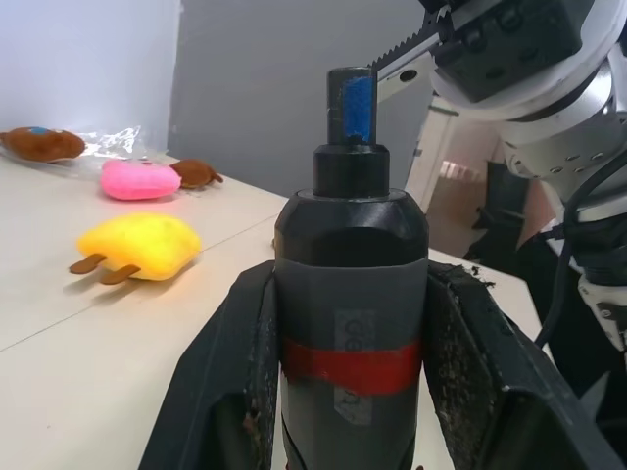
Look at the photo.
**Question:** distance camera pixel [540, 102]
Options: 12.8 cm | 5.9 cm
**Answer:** 12.8 cm

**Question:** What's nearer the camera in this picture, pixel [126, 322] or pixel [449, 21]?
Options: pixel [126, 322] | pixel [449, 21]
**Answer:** pixel [449, 21]

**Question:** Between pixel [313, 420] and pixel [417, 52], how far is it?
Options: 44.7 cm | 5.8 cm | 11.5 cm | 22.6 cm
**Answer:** 11.5 cm

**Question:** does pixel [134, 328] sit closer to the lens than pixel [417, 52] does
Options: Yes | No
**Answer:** No

